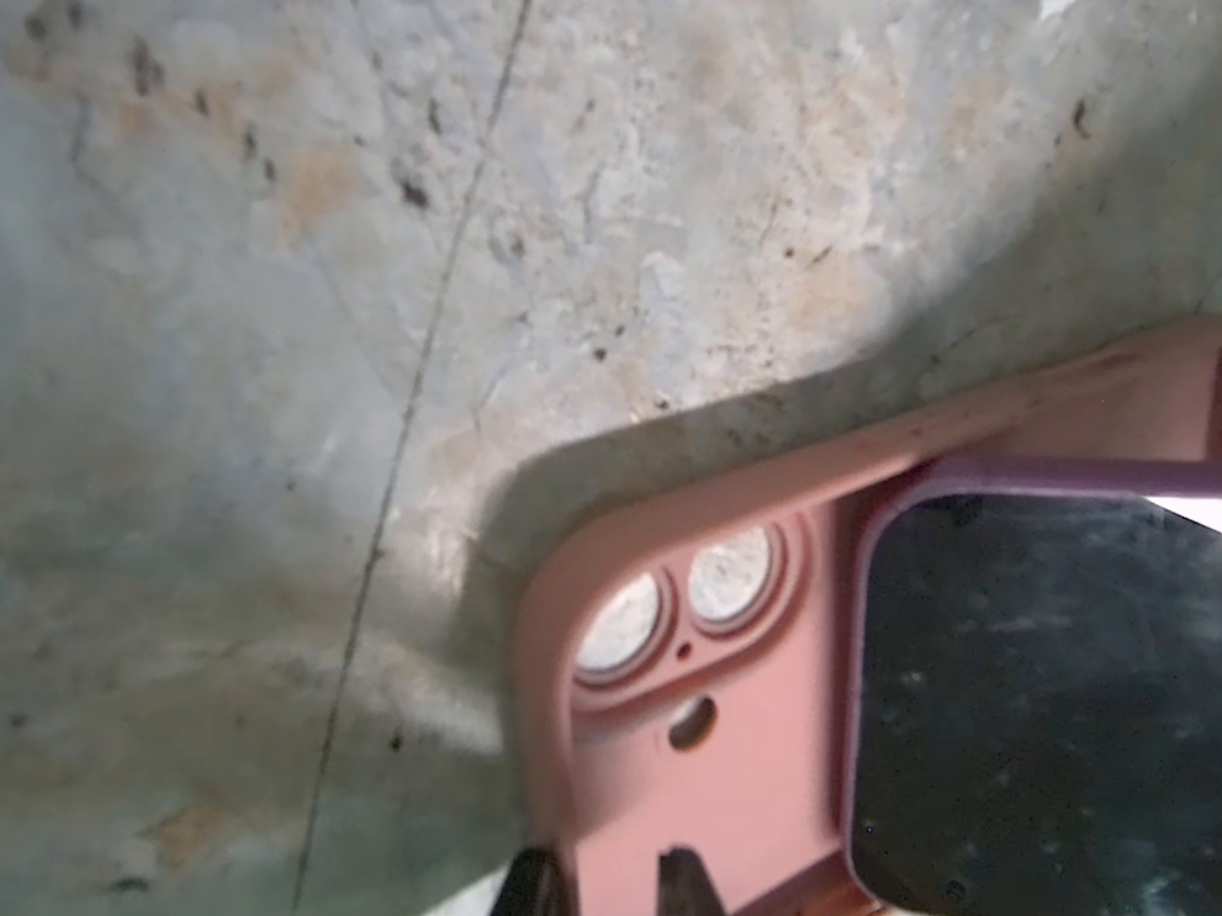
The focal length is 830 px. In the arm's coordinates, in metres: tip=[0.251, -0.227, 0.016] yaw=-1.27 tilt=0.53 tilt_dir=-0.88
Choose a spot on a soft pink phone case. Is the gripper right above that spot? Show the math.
Soft pink phone case: at (724, 784)
Going straight down, the gripper lands at: (564, 847)
Gap right in the image ≈ 0.024 m
Gap up in the image ≈ -0.001 m
Image right, in the arm's axes = (cos(yaw), sin(yaw)) = (cos(-1.27), sin(-1.27)) = (0.296, -0.955)
Image up, in the arm's axes = (-sin(yaw), cos(yaw)) = (0.955, 0.296)
Move = gap right × image right + gap up × image up = 0.024 × (0.296, -0.955) + (-0.001) × (0.955, 0.296) = (0.006, -0.023) m
Goal = tip + move = (0.251, -0.227) + (0.006, -0.023) = (0.257, -0.250) m
Distance to move = √(0.006² + (-0.023)²) = 0.024 m
Lined up (within 0.02 m)? 0.024 ≥ 0.02, so no
